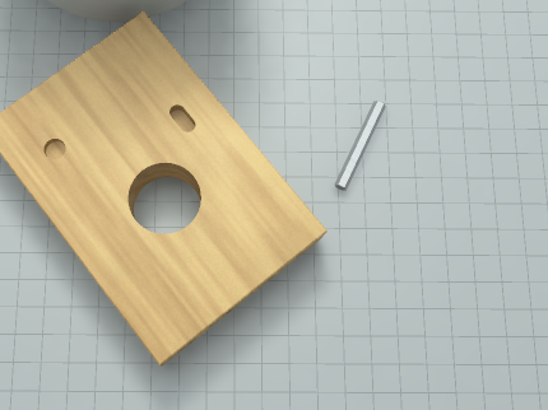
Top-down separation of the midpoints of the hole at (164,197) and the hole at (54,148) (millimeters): 44
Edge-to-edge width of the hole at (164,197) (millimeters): 26
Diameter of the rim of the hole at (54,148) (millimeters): 8
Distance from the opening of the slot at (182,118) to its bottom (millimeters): 6
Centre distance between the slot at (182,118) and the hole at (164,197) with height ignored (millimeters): 31
